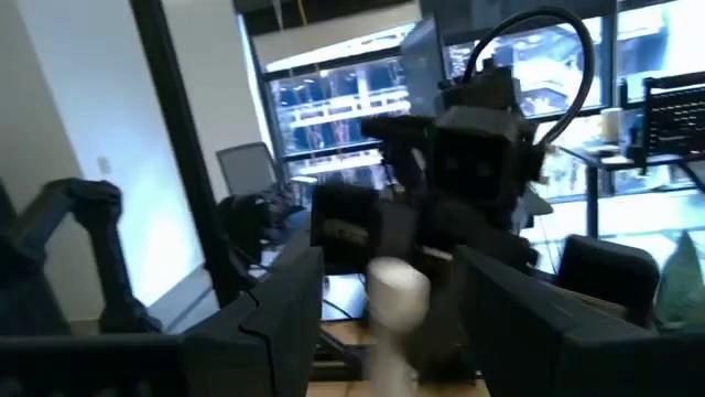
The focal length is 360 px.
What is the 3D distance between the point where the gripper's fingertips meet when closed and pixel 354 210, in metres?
0.129

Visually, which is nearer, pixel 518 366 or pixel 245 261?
pixel 518 366

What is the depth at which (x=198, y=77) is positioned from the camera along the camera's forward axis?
3256 millimetres

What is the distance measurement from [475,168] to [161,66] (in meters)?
0.533

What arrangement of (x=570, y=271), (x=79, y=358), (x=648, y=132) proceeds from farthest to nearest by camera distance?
1. (x=648, y=132)
2. (x=570, y=271)
3. (x=79, y=358)

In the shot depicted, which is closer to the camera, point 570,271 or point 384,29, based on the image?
point 570,271

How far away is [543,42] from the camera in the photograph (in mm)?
3309

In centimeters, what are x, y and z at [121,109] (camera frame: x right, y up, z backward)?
(-182.1, 68.5, -270.1)

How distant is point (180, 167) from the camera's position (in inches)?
22.55

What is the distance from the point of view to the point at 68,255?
2443mm

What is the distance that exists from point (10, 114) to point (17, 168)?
1.160 feet

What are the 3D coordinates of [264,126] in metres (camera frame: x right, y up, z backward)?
(-0.967, 0.746, -3.643)

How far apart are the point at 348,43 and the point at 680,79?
246.6cm

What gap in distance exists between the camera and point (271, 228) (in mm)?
2699

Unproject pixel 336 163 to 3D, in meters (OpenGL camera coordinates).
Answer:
(-0.235, 0.365, -3.683)

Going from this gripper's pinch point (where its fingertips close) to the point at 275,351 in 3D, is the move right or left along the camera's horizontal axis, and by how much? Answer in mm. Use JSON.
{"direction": "left", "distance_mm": 25}

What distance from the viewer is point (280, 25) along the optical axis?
3.372 meters

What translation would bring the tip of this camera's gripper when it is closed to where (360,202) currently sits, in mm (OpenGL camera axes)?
(-10, 16, -127)

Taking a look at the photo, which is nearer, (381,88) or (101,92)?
(101,92)

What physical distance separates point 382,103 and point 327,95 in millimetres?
553

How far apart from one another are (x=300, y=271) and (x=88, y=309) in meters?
3.190

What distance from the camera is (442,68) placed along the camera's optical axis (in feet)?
2.948

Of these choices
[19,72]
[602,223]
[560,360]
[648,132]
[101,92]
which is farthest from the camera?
[602,223]

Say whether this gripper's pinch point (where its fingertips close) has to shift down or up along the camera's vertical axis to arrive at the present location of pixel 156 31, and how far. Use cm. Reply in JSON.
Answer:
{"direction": "up", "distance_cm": 27.1}

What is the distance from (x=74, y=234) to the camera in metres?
2.413

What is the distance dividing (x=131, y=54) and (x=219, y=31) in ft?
2.725

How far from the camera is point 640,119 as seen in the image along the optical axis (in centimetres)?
188.2
